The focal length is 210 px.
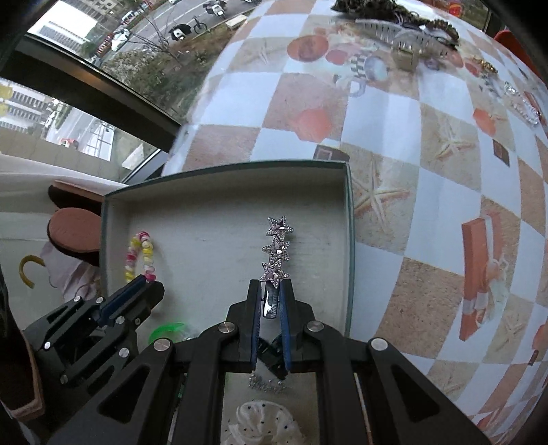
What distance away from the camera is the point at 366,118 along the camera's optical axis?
13.1cm

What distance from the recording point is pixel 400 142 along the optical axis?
122 mm

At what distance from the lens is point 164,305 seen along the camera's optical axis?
16.6 cm

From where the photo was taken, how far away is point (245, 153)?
0.155 metres

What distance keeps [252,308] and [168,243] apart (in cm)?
11.5

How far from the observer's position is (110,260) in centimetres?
16.5

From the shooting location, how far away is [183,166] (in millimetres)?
173

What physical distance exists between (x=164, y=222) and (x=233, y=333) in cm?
13.3

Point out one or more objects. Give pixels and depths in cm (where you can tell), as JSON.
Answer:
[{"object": "grey box", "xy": [349, 240], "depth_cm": 10.0}, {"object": "silver star hair clip", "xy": [277, 246], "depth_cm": 13.1}, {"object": "white scrunchie", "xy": [264, 424]}]

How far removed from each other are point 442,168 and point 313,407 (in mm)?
209

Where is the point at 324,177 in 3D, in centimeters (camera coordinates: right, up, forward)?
(3.2, 3.2, 11.6)

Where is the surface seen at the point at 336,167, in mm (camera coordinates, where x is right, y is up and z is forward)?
(35, 35, 102)

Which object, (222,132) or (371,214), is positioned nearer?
(371,214)

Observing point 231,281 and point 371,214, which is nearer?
point 371,214

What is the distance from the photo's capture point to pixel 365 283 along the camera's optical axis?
4.97 inches

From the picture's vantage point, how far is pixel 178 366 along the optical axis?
60 millimetres

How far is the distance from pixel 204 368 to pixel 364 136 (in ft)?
0.537

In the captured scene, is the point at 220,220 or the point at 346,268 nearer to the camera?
the point at 346,268
